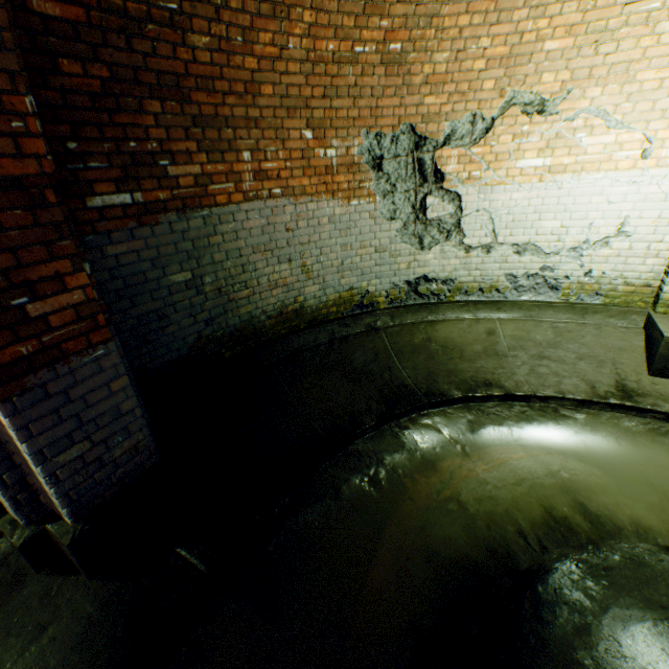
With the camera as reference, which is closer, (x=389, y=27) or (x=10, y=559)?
(x=10, y=559)

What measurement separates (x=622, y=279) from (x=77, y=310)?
5.80 metres

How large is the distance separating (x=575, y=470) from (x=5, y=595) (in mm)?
4390

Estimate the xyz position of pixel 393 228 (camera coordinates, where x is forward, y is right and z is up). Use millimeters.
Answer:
(4496, 794, 1426)

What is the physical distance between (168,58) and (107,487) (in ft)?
10.7

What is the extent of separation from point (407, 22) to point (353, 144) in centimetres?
115

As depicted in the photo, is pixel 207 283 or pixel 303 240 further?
pixel 303 240

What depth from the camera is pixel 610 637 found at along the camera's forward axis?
1.86 m

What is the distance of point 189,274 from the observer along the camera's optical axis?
333cm

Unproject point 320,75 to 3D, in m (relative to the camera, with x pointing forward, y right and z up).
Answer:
(3.38, -0.14, 2.61)

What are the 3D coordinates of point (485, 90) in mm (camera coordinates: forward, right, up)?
(3771, 1703, 2752)

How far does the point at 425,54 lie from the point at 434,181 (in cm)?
129

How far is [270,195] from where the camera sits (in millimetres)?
3691

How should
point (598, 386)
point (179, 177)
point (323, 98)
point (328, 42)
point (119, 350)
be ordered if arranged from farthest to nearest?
point (598, 386) → point (323, 98) → point (328, 42) → point (179, 177) → point (119, 350)

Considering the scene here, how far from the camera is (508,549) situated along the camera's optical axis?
8.07 feet

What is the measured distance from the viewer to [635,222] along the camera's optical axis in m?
4.04

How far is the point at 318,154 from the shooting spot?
12.5ft

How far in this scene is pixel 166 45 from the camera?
8.36 ft

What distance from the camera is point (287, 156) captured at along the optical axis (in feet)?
11.9

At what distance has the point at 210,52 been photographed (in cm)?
276

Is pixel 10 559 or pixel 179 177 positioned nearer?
pixel 10 559

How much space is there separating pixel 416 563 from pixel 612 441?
7.87ft

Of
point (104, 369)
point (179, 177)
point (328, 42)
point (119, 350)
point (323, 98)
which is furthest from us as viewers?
point (323, 98)
